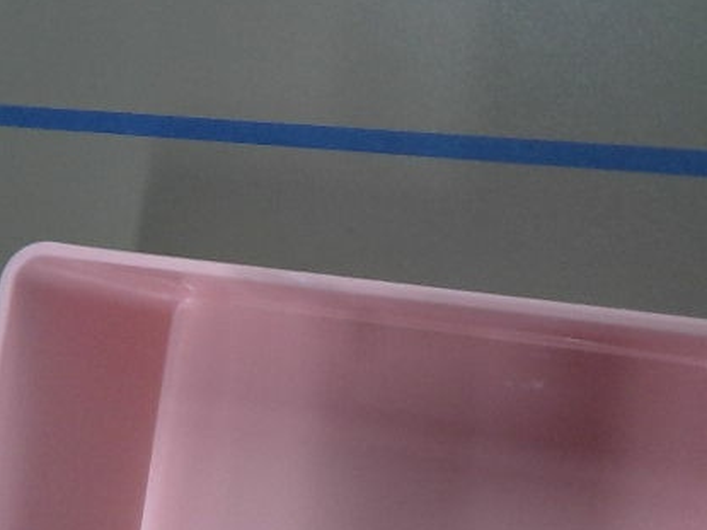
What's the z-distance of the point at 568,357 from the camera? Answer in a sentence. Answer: The distance between the lens and the point at 568,357 is 30.4 cm.
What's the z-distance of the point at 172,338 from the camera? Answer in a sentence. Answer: The distance between the lens and the point at 172,338 is 33.9 cm.
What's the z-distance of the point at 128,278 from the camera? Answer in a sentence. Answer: The distance between the lens and the point at 128,278 is 27.4 cm.
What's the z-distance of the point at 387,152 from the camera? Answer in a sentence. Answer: The distance between the lens and the point at 387,152 is 33.1 cm.
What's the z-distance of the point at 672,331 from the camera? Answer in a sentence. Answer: The distance between the lens and the point at 672,331 is 20.2 cm.
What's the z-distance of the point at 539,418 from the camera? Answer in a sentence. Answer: The distance between the lens and the point at 539,418 is 30.5 cm.
